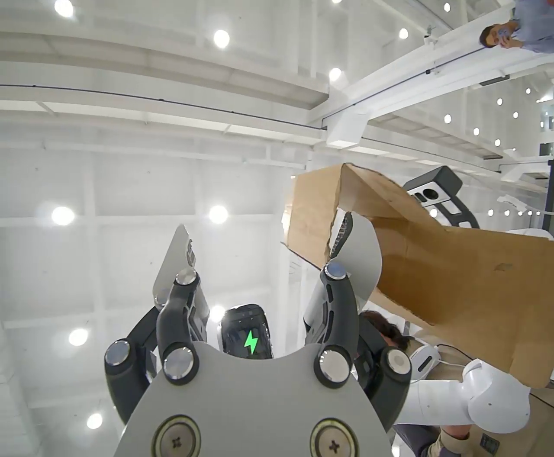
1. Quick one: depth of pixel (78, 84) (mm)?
2850 millimetres
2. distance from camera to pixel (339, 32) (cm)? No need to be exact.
329 centimetres
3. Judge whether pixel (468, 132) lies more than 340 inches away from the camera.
no
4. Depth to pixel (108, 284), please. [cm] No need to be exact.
332 centimetres
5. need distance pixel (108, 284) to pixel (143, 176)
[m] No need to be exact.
1.82 metres
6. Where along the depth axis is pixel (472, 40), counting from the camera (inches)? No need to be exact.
69 inches
